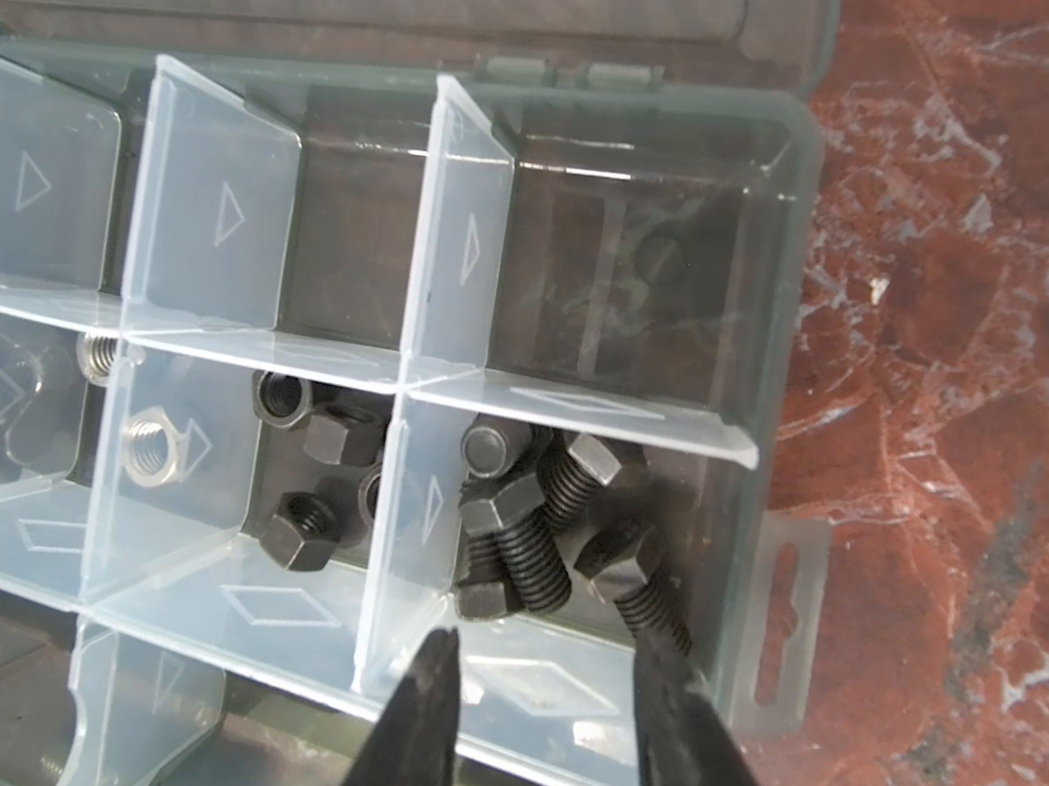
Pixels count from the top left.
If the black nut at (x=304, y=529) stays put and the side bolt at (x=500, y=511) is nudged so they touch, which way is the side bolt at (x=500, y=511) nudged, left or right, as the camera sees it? Left.
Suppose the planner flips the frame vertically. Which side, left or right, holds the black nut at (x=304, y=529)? Left.
